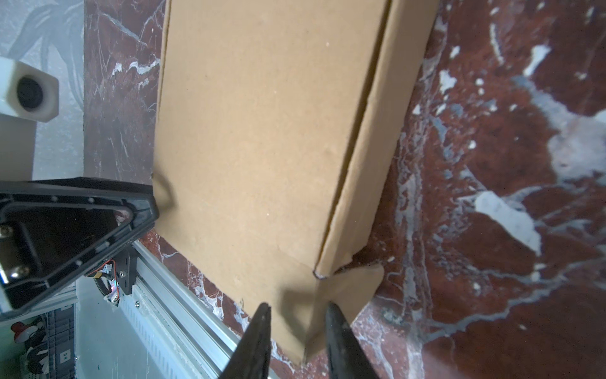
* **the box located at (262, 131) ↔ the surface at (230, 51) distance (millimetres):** 46
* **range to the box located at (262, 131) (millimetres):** 98
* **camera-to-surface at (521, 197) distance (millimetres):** 86
